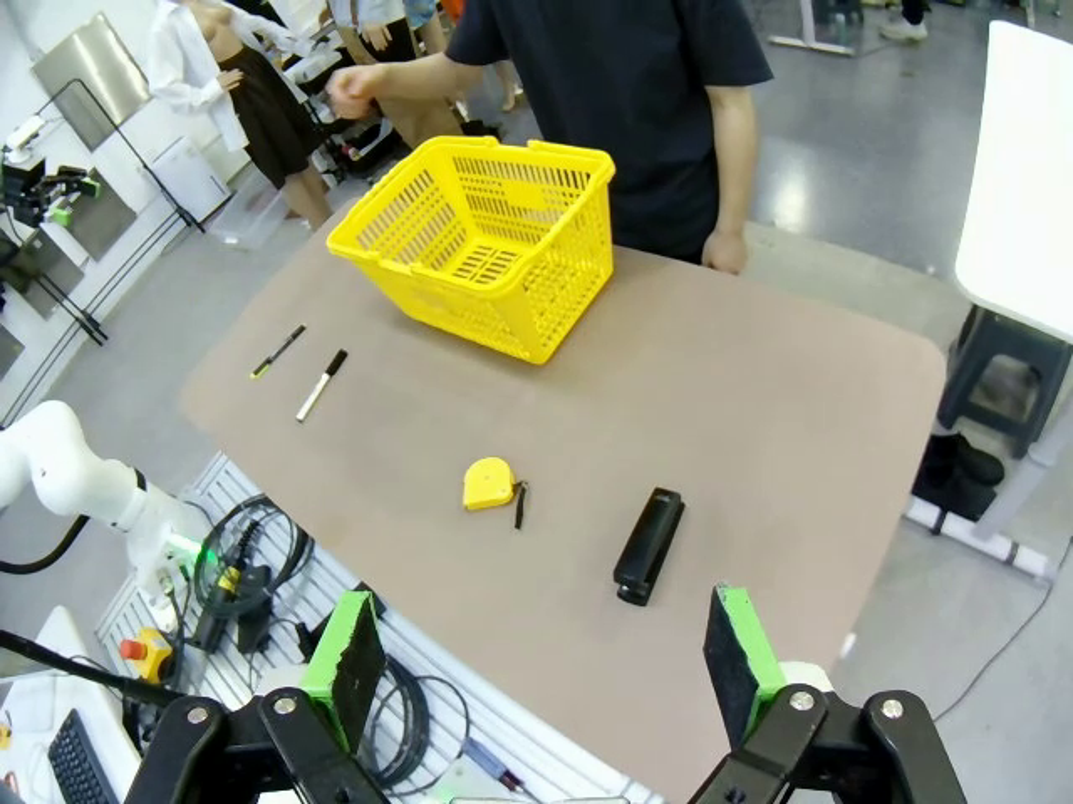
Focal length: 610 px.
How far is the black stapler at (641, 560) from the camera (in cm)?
62.0
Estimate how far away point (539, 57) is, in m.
0.818
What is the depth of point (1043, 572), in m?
1.108
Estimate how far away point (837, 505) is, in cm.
57.8
